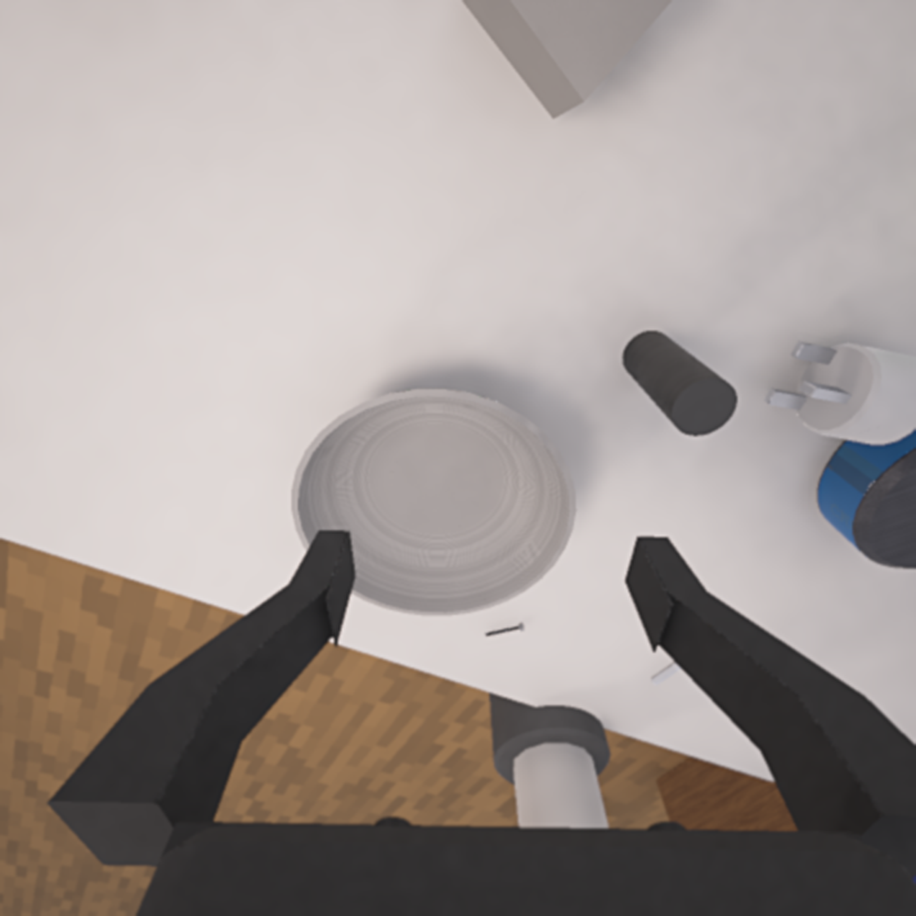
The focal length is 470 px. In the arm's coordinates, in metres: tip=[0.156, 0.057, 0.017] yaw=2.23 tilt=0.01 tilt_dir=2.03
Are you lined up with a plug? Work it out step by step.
Plug: at (854, 393)
Spot straight below the gripper: (477, 408)
Gap right in the image ≈ 0.151 m
Gap up in the image ≈ 0.016 m
Image right, in the arm's axes = (cos(yaw), sin(yaw)) = (cos(2.23), sin(2.23)) = (-0.612, 0.790)
Image up, in the arm's axes = (-sin(yaw), cos(yaw)) = (-0.790, -0.612)
Move = gap right × image right + gap up × image up = 0.151 × (-0.612, 0.790) + 0.016 × (-0.790, -0.612) = (-0.105, 0.109) m
Goal = tip + move = (0.156, 0.057) + (-0.105, 0.109) = (0.051, 0.166) m
Distance to move = √((-0.105)² + 0.109²) = 0.151 m
Lined up (within 0.02 m)? 0.151 ≥ 0.02, so no
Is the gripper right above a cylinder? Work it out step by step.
Cylinder: at (679, 383)
Spot straight below the gripper: (477, 408)
Gap right in the image ≈ 0.069 m
Gap up in the image ≈ 0.027 m
Image right, in the arm's axes = (cos(yaw), sin(yaw)) = (cos(2.23), sin(2.23)) = (-0.612, 0.790)
Image up, in the arm's axes = (-sin(yaw), cos(yaw)) = (-0.790, -0.612)
Move = gap right × image right + gap up × image up = 0.069 × (-0.612, 0.790) + 0.027 × (-0.790, -0.612) = (-0.064, 0.038) m
Goal = tip + move = (0.156, 0.057) + (-0.064, 0.038) = (0.092, 0.095) m
Distance to move = √((-0.064)² + 0.038²) = 0.074 m
Lined up (within 0.02 m)? 0.074 ≥ 0.02, so no
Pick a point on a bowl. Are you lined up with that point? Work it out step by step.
Bowl: at (437, 499)
Spot straight below the gripper: (477, 408)
Gap right in the image ≈ -0.018 m
Gap up in the image ≈ -0.059 m
Image right, in the arm's axes = (cos(yaw), sin(yaw)) = (cos(2.23), sin(2.23)) = (-0.612, 0.790)
Image up, in the arm's axes = (-sin(yaw), cos(yaw)) = (-0.790, -0.612)
Move = gap right × image right + gap up × image up = -0.018 × (-0.612, 0.790) + (-0.059) × (-0.790, -0.612) = (0.058, 0.022) m
Goal = tip + move = (0.156, 0.057) + (0.058, 0.022) = (0.214, 0.079) m
Distance to move = √(0.058² + 0.022²) = 0.062 m
Lined up (within 0.02 m)? 0.062 ≥ 0.02, so no
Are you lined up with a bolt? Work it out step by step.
Bolt: at (506, 630)
Spot straight below the gripper: (477, 408)
Gap right in the image ≈ 0.027 m
Gap up in the image ≈ -0.165 m
Image right, in the arm's axes = (cos(yaw), sin(yaw)) = (cos(2.23), sin(2.23)) = (-0.612, 0.790)
Image up, in the arm's axes = (-sin(yaw), cos(yaw)) = (-0.790, -0.612)
Move = gap right × image right + gap up × image up = 0.027 × (-0.612, 0.790) + (-0.165) × (-0.790, -0.612) = (0.114, 0.122) m
Goal = tip + move = (0.156, 0.057) + (0.114, 0.122) = (0.270, 0.179) m
Distance to move = √(0.114² + 0.122²) = 0.167 m
Lined up (within 0.02 m)? 0.167 ≥ 0.02, so no
